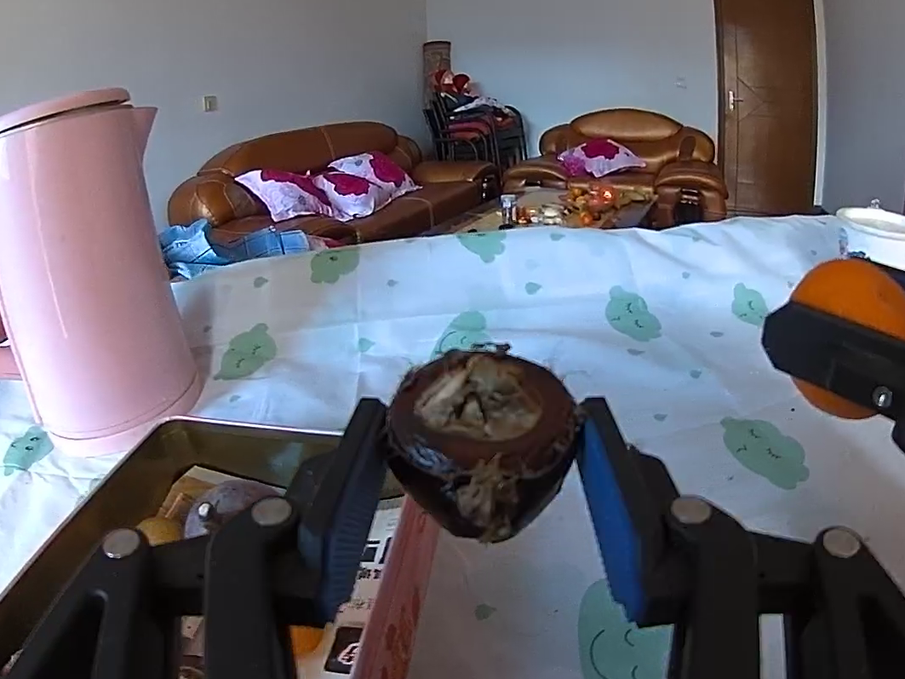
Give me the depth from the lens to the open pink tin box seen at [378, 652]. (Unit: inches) 5.0 in
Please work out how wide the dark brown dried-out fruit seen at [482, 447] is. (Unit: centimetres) 4.0 cm
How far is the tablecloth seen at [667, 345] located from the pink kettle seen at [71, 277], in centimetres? 42.0 cm
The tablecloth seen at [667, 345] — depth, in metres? 0.380 m
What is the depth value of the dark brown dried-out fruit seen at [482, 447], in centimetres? 9.8 cm
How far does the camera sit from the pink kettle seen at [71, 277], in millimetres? 248 mm
